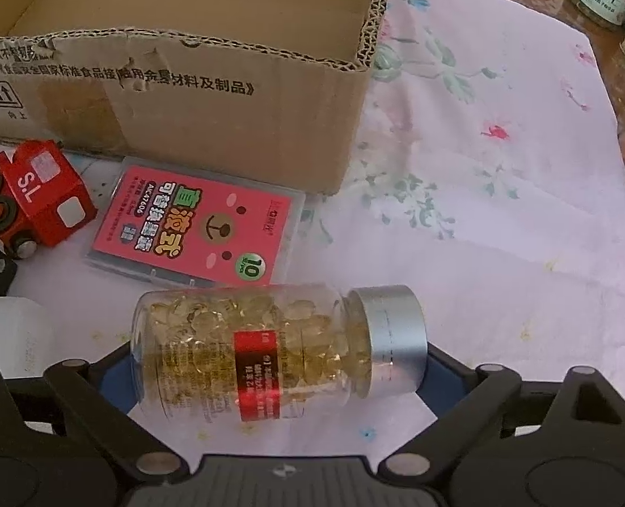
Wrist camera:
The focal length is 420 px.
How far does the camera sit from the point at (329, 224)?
18.6 centimetres
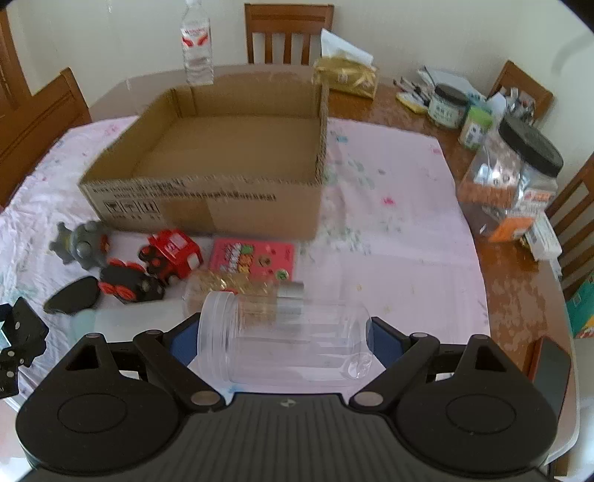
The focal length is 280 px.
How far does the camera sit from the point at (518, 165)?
20.4 centimetres
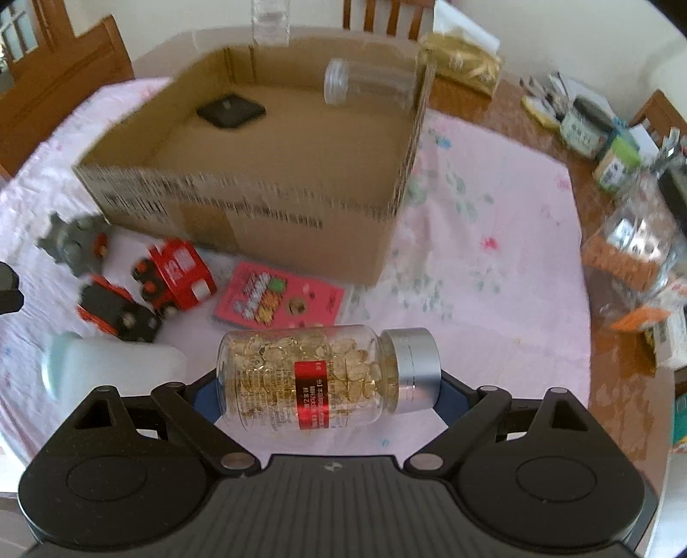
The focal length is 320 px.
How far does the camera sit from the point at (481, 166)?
28.9 centimetres
